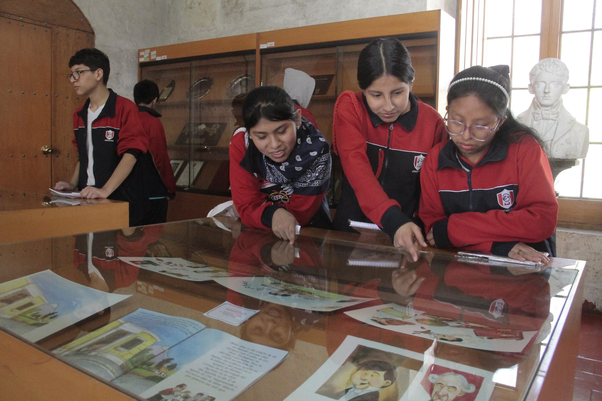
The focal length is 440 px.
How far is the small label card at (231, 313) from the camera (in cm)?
67.5
